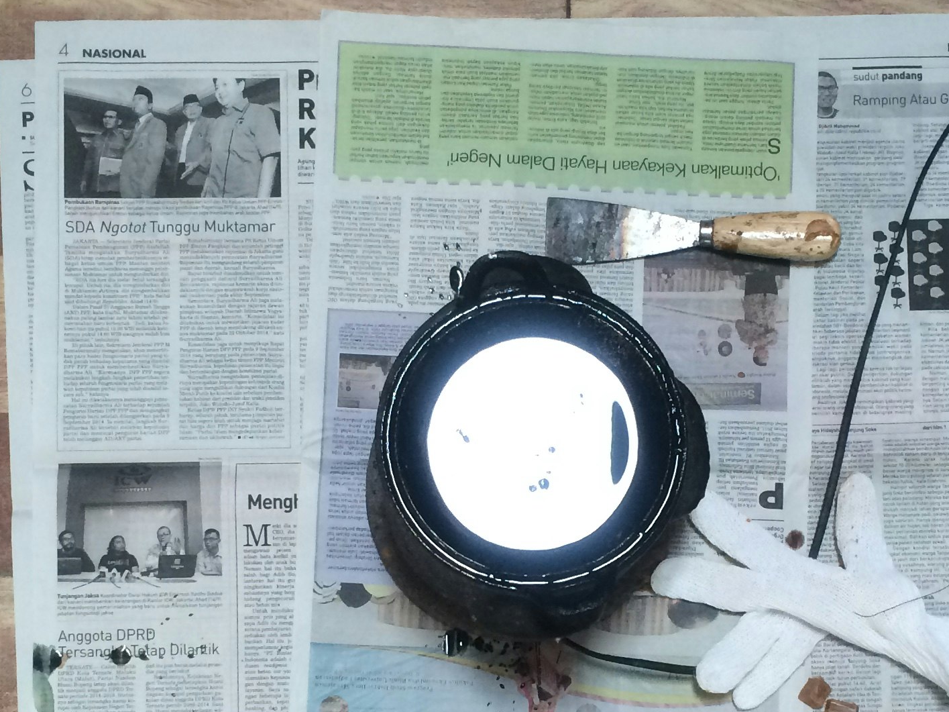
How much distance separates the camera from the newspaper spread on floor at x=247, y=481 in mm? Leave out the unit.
1124

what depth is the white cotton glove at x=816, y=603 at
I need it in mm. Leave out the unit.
1115

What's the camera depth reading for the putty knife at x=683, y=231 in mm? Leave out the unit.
1121

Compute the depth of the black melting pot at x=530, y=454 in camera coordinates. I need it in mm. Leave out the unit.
1029

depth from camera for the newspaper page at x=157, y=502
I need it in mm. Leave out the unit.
1124

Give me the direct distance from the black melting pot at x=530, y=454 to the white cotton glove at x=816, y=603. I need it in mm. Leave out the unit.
212

